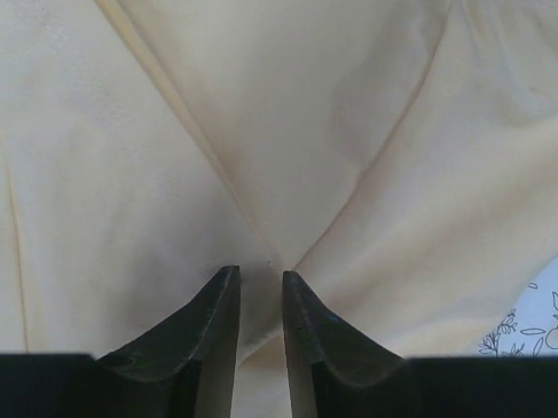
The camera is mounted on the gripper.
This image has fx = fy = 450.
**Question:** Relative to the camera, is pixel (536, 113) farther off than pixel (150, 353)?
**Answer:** Yes.

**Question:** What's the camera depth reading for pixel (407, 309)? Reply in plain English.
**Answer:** Estimated at 157 mm.

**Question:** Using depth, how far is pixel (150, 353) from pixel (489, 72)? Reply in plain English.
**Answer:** 121 mm

